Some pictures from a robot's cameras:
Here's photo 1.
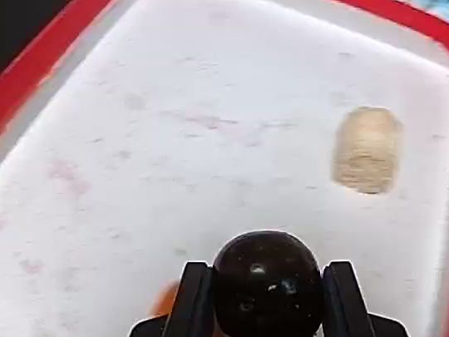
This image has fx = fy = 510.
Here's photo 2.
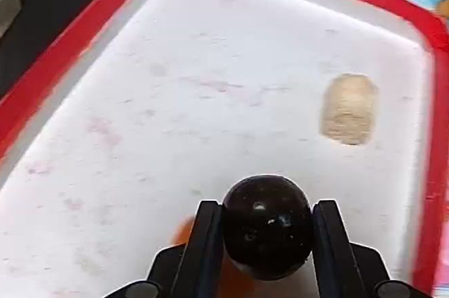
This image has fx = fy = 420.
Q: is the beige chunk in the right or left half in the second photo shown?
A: right
